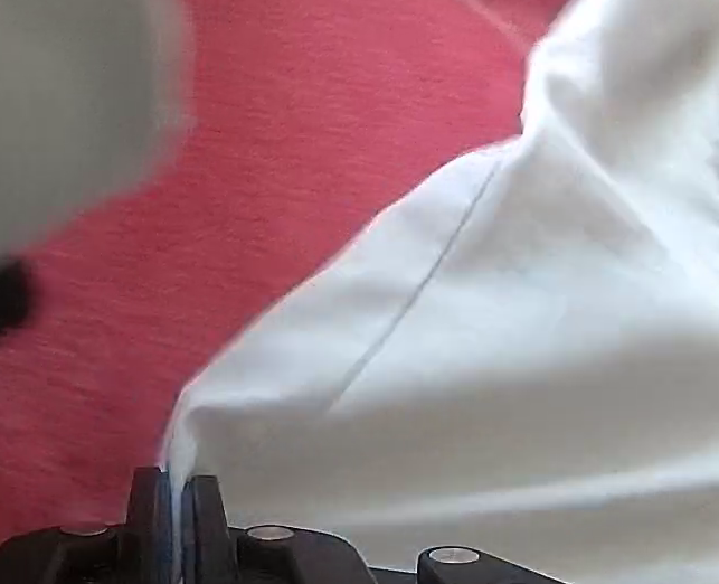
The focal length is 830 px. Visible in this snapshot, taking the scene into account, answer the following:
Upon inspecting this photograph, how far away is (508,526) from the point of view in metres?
0.185

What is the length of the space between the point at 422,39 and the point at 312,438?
0.614ft

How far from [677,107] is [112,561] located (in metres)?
0.338

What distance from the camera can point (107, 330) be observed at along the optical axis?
19.8 centimetres

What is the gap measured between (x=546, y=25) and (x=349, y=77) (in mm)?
135

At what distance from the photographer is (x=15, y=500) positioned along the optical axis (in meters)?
0.171

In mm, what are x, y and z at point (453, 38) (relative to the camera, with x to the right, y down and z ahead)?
(39, -97, 315)

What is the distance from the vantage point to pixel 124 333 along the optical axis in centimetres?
20.0

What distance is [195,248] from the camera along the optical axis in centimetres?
21.9

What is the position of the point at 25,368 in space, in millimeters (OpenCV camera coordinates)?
(-77, 18, 183)

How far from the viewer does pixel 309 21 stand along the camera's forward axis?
272 mm

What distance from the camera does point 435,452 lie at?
0.181 meters

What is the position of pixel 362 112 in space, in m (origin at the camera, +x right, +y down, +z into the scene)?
(0.002, -0.058, 0.270)

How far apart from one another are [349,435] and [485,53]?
20.5 cm

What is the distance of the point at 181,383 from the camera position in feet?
0.669

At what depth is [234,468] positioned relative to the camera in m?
0.157
